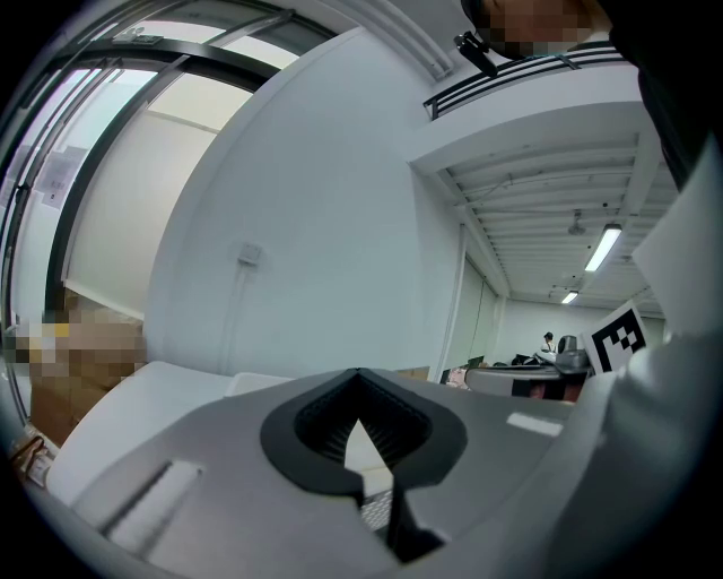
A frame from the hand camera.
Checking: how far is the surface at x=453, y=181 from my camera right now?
1.59 m
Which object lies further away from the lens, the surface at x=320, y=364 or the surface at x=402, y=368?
the surface at x=402, y=368
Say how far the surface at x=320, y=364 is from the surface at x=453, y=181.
2.17 m
